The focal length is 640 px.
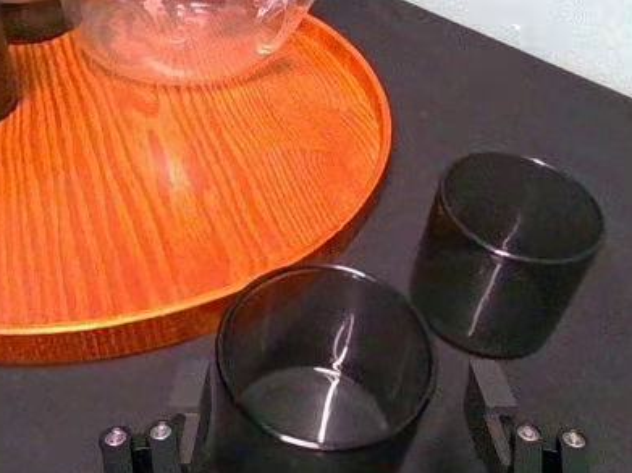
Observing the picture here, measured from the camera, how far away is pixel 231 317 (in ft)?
0.67

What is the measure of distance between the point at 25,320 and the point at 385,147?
0.19 m

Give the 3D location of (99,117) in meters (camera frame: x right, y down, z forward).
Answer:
(-0.121, -0.067, 0.352)

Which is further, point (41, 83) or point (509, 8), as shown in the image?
point (509, 8)

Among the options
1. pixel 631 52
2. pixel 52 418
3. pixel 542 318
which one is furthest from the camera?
pixel 631 52

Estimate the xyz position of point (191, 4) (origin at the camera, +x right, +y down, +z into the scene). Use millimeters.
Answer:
(-69, -129, 344)

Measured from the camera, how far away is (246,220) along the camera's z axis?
30.3 cm

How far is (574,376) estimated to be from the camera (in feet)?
0.86

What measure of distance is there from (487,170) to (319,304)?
0.10 m

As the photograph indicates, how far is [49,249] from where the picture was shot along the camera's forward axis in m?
0.28

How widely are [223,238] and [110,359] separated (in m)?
0.07

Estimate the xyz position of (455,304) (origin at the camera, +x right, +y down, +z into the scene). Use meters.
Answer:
(0.055, 0.026, 0.254)

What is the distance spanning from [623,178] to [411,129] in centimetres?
12.6

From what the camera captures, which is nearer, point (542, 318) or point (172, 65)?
point (542, 318)

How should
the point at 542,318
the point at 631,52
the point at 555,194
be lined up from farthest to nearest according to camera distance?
the point at 631,52 > the point at 555,194 > the point at 542,318

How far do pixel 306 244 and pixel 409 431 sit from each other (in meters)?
0.13

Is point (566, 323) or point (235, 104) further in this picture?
point (235, 104)

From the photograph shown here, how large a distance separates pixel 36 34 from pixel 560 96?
35.0 cm

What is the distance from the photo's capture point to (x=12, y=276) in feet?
0.87

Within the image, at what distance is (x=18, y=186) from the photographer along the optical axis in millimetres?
305

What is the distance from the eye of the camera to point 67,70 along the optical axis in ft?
1.26

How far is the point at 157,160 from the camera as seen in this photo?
1.082 feet

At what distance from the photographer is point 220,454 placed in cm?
20.4
